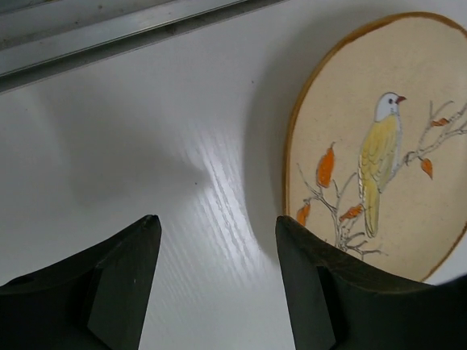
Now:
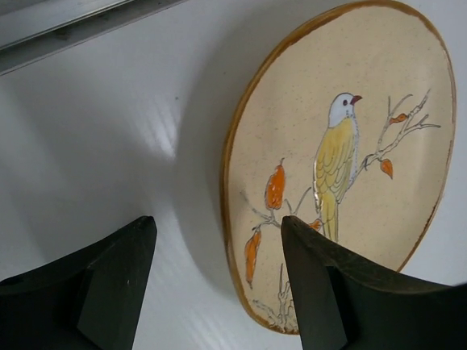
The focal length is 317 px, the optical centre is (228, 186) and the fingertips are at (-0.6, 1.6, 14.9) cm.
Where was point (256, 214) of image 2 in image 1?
[307, 188]
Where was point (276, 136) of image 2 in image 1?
[329, 122]
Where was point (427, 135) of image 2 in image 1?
out of view
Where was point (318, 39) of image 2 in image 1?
[371, 42]
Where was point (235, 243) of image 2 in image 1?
[290, 207]
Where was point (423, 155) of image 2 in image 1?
[463, 159]
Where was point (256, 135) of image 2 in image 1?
[314, 117]
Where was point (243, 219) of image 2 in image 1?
[298, 189]
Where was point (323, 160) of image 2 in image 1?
[368, 150]
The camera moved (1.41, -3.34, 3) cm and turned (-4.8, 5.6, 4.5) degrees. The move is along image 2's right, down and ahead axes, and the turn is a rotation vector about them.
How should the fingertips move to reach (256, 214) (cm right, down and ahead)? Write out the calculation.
Match in image 1: (307, 188)
Lens distortion: small
Corrected for the turn = (307, 188) rotated by (4.8, -5.6, -4.5) degrees = (274, 157)
Shift in y = 157 - 214 = -57 px
Pixels from centre = 157 - 186 = -29 px
Depth = (focal length · move down - pixels from centre · move ahead) / shift = (317 · (-3.34) - (-29) · 3) / (-57) = (-1058.78 - (-87)) / (-57) = -971.78 / (-57) = 17.0 cm
Right of the camera = (x - centre x) · depth / focal length = (256 - 228) · 17.0 / 317 = 1.5 cm
Down from the camera = (y - centre y) · depth / focal length = (214 - 186) · 17.0 / 317 = 1.5 cm
Offset = (right, down, depth) - fingertips = (1.5, 1.5, 17.0) - (-0.6, 1.6, 14.9) = (2.1, -0.1, 2.1) cm
If I closed now, would that point be between the fingertips? maybe
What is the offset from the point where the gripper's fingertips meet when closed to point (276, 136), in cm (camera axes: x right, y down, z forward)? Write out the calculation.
Match in image 1: (329, 122)
Lens distortion: small
Corrected for the turn = (329, 122) rotated by (4.8, -5.6, -4.5) degrees = (291, 89)
Shift in y = 89 - 136 = -47 px
Pixels from centre = 89 - 186 = -97 px
Depth = (focal length · move down - pixels from centre · move ahead) / shift = (317 · (-3.34) - (-97) · 3) / (-47) = (-1058.78 - (-291)) / (-47) = -767.78 / (-47) = 16.3 cm
Right of the camera = (x - centre x) · depth / focal length = (276 - 228) · 16.3 / 317 = 2.5 cm
Down from the camera = (y - centre y) · depth / focal length = (136 - 186) · 16.3 / 317 = -2.6 cm
Offset = (right, down, depth) - fingertips = (2.5, -2.6, 16.3) - (-0.6, 1.6, 14.9) = (3.1, -4.2, 1.4) cm
If I closed now, would that point be between the fingertips? no
